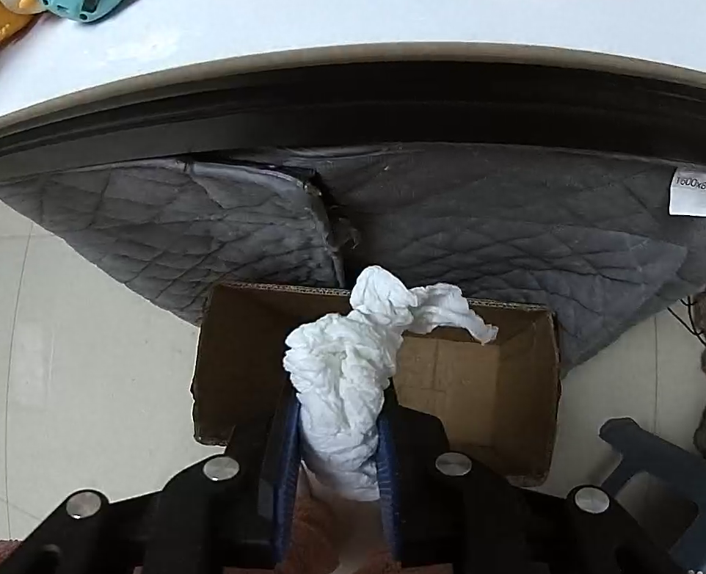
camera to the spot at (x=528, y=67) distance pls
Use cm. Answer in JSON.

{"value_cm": 14}

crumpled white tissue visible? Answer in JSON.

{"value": true}

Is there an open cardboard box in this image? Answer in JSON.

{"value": true}

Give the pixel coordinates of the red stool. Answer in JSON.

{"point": null}

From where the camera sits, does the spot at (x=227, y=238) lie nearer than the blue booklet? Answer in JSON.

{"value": null}

